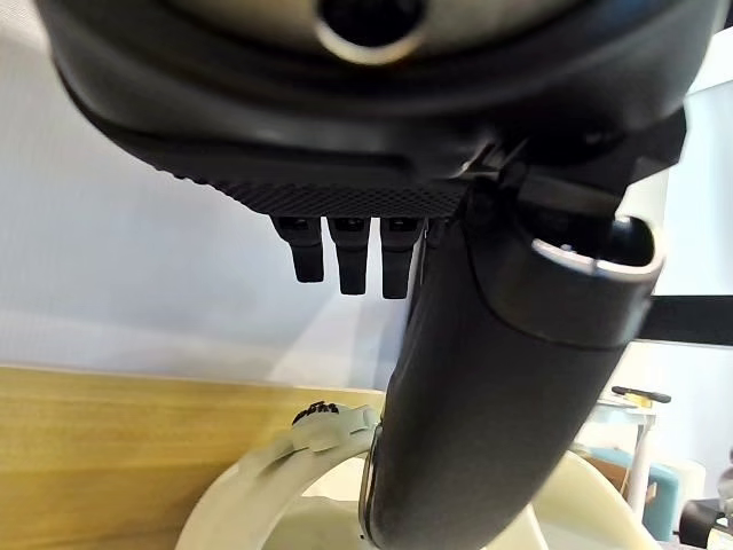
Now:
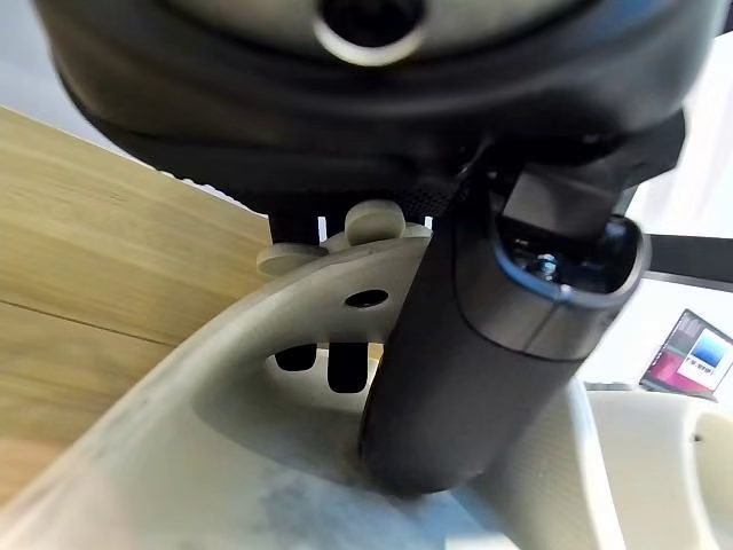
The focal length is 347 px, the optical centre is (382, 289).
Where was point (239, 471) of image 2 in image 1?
out of view
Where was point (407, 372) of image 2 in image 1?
on the gripper
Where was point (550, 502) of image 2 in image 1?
out of view
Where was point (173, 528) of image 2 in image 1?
out of view
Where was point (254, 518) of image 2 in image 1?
out of view
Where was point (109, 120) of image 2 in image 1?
on the gripper
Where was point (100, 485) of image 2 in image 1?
out of view
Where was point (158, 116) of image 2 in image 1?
on the gripper
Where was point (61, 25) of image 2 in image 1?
on the gripper
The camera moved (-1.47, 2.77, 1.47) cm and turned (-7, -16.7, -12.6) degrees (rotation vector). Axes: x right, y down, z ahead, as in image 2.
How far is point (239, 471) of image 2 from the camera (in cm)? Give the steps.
Match in image 1: out of view, so can't triangulate
Depth ~ 9.3 cm
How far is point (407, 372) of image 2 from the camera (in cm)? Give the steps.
Match in image 1: it moves with the camera, so can't triangulate
Depth ~ 7.4 cm
